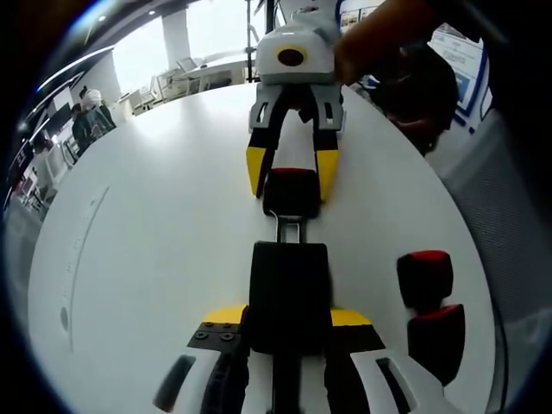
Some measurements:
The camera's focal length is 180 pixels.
Distance from camera: which is greater, the point at 160,238 or the point at 203,175?
=> the point at 203,175
Distance from camera: which is greater, the point at 405,337 or the point at 372,239?
=> the point at 372,239
Distance from camera: which is greater, the point at 167,114 or the point at 173,283?
=> the point at 167,114
How far away does the point at 279,78 sit from the point where this was shot?
=> 6.0 inches
Measure the point at 405,337 to the point at 173,283, straight line.
=> 8.1 inches
How much distance lies between the point at 279,78 and the point at 167,114, point to point?
=> 15.6 inches
Roughly how far is the point at 160,238 from the point at 203,175 in the actual scene?
=> 3.6 inches
